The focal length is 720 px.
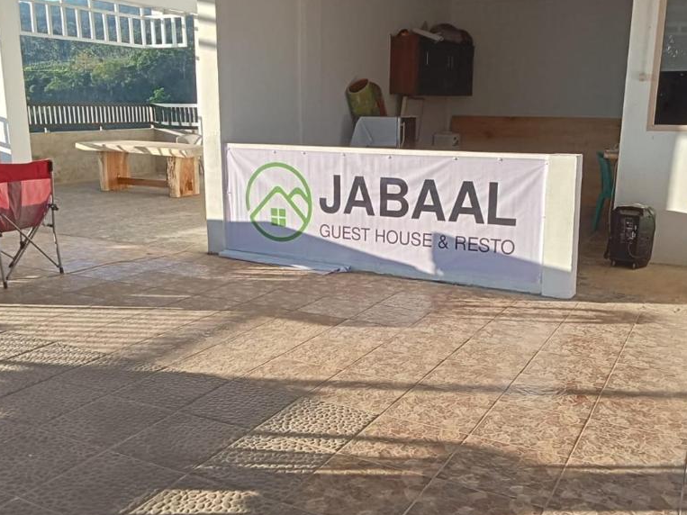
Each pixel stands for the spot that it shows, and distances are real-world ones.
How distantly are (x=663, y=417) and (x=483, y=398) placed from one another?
811 millimetres

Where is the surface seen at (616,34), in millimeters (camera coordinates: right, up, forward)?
(4035, 3292, 10761)

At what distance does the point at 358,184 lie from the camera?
5.95m

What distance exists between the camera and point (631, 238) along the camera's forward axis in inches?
239

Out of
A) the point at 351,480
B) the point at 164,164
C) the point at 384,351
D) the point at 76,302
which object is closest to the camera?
the point at 351,480

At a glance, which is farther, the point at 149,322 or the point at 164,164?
the point at 164,164

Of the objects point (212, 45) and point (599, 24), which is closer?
point (212, 45)

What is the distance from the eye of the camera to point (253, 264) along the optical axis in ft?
20.9

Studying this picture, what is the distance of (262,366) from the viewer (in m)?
3.87

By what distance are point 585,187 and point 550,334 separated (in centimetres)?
618

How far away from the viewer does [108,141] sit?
12.2 metres

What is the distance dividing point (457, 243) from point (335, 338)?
5.49ft

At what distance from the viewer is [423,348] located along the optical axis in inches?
165

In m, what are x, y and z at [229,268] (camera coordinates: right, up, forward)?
(-0.98, -0.10, 6.20)

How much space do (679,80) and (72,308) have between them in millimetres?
5184

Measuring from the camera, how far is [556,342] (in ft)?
14.1

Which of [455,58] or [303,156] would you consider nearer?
[303,156]

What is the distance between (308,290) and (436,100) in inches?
275

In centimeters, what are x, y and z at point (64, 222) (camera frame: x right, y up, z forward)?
(-327, 40, 854)

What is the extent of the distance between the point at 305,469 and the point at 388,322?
2017 millimetres

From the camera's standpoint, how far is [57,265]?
6089 mm

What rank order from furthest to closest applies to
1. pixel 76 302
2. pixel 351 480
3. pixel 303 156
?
pixel 303 156 > pixel 76 302 > pixel 351 480

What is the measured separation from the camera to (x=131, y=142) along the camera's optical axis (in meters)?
11.4
